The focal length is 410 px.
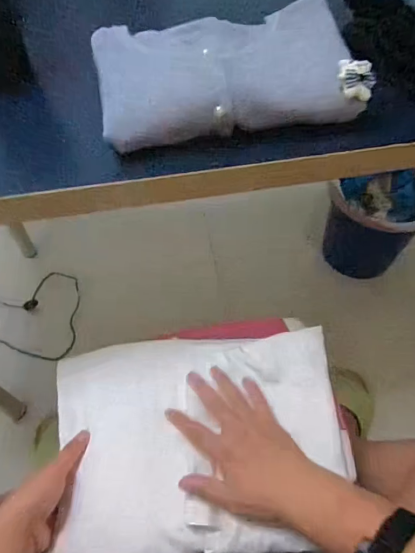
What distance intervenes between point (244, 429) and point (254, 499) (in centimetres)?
6.7

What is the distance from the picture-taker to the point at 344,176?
1.025m

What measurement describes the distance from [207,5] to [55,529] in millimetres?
930

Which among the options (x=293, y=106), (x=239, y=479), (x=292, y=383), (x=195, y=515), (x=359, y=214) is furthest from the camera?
(x=359, y=214)

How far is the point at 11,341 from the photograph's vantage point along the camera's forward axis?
3.603 ft

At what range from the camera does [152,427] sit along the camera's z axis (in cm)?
49.9

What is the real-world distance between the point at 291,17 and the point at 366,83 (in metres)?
0.142

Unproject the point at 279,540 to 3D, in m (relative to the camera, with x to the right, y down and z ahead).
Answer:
(0.072, 0.265, 0.425)

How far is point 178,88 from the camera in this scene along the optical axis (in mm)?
346

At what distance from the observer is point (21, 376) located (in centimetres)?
109.4

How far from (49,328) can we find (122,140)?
3.014ft

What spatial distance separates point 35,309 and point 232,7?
2.940 feet

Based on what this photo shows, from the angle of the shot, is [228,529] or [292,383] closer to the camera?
[228,529]

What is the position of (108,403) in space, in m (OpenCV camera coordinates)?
(-0.124, 0.158, 0.517)

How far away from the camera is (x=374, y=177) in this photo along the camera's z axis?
1.024 m

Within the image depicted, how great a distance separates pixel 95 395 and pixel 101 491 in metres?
0.107

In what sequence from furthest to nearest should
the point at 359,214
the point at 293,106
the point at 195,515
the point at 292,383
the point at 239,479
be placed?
the point at 359,214
the point at 292,383
the point at 195,515
the point at 239,479
the point at 293,106

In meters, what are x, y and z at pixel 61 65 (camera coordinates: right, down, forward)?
(-0.286, -0.414, 0.773)

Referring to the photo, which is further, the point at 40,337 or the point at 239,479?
the point at 40,337

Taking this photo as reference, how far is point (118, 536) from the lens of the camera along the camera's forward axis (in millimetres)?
451

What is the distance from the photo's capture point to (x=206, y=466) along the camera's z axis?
45.5 centimetres

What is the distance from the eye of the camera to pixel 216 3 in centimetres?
81.4

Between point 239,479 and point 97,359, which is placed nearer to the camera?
point 239,479
